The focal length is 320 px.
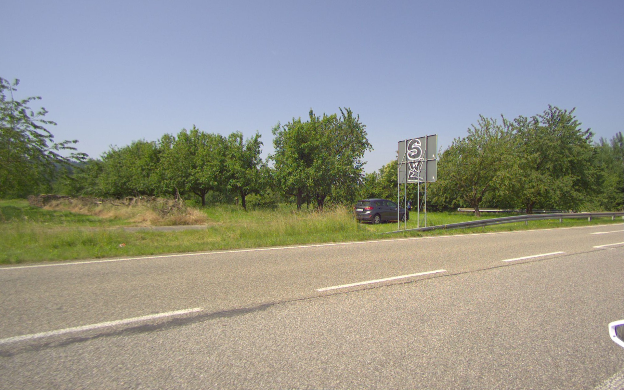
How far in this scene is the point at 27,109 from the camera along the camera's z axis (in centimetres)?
1516

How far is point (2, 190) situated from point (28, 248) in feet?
33.1

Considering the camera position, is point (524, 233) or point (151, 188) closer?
point (524, 233)

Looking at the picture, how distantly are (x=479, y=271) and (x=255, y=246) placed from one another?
552cm

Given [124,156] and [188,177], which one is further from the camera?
[124,156]

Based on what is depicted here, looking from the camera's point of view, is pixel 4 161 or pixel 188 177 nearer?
pixel 4 161

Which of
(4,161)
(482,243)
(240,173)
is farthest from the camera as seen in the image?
(240,173)

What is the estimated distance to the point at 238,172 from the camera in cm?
2267

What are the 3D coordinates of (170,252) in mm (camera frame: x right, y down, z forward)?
(-3539, 1305, 7893)

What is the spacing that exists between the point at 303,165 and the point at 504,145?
77.2 feet

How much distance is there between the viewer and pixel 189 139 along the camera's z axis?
1169 inches

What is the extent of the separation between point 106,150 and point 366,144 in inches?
1297

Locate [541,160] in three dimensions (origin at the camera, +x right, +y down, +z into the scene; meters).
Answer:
(20.18, -3.16, 28.36)

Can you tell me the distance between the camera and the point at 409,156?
53.0ft

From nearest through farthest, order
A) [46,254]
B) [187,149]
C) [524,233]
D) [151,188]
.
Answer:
1. [46,254]
2. [524,233]
3. [187,149]
4. [151,188]

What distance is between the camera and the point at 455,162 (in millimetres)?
27600

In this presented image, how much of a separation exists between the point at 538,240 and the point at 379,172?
184 feet

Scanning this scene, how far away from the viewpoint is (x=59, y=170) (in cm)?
1550

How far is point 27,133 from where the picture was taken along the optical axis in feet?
55.0

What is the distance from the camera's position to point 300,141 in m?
20.8

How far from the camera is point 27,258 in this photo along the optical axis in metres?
6.64

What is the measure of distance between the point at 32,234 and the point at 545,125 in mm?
36665

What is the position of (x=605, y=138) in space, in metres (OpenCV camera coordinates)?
(53.58, -10.43, 58.81)
